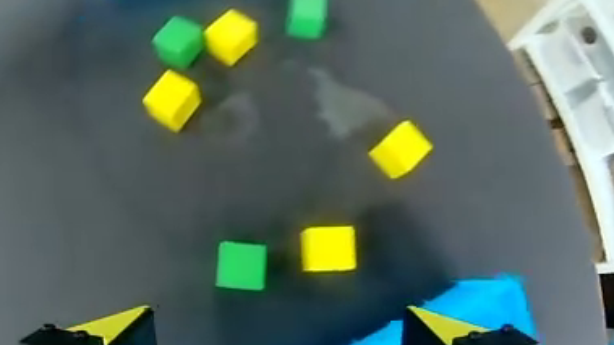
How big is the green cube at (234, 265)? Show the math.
Physical size ≈ 3.1 cm
Opposite edges: (217, 264), (264, 268)
Size in pixels = √((264 - 217)² + (268 - 264)²) = 47 px
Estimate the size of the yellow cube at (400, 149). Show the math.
Physical size ≈ 3.2 cm
Opposite edges: (387, 135), (416, 166)
Size in pixels = √((416 - 387)² + (166 - 135)²) = 42 px
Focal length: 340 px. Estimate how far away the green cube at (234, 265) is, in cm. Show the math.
Distance = focal length · physical size / size in pixels = 340 · 3.1 / 47 = 22.4 cm
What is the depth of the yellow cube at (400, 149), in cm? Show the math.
Distance = focal length · physical size / size in pixels = 340 · 3.2 / 42 = 25.9 cm
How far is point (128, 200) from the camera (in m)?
0.248
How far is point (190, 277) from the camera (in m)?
0.239
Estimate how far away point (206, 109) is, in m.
0.270
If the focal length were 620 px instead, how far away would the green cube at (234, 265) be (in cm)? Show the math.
Distance = focal length · physical size / size in pixels = 620 · 3.1 / 47 = 40.9 cm
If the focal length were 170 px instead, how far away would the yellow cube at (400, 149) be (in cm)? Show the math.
Distance = focal length · physical size / size in pixels = 170 · 3.2 / 42 = 13.0 cm
